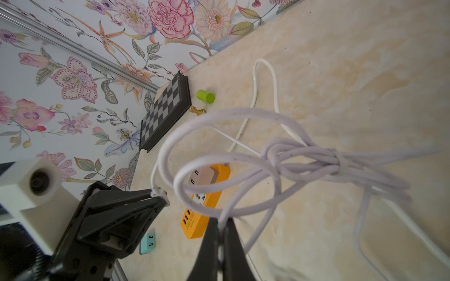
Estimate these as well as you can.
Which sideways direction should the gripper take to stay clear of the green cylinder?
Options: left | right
right
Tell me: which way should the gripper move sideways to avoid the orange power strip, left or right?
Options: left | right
right
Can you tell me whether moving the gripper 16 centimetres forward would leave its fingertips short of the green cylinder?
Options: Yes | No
Yes
